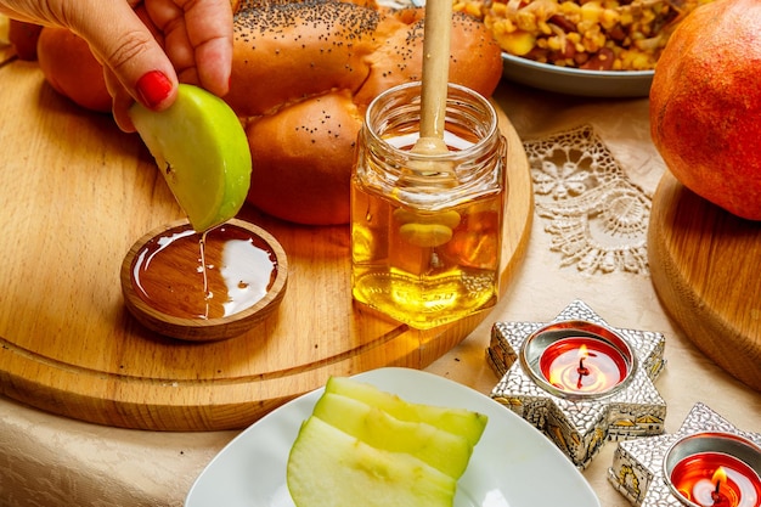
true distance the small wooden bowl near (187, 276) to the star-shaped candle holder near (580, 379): 0.17 m
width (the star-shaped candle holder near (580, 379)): 0.07 m
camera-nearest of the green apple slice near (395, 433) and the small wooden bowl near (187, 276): the green apple slice
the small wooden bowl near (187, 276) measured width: 0.07 m
